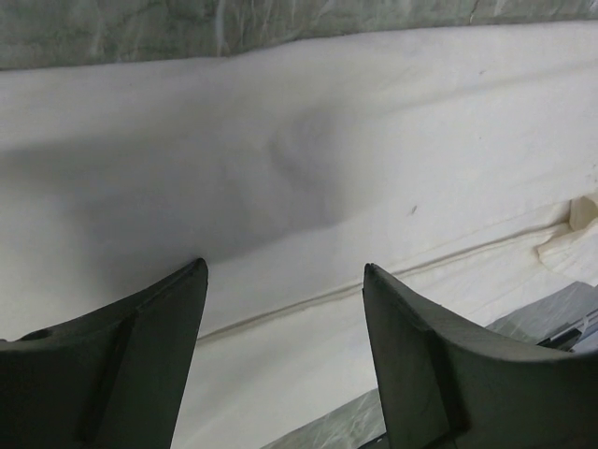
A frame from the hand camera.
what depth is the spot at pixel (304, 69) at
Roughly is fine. It's 13 centimetres away.
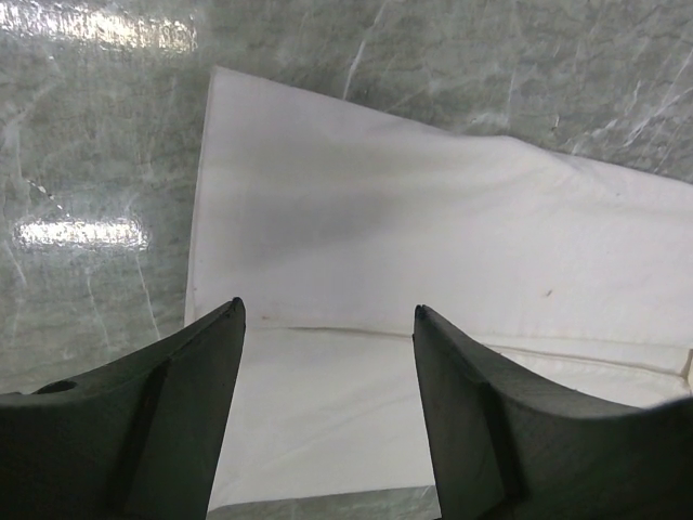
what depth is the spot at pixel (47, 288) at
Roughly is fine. It's 19 centimetres away.
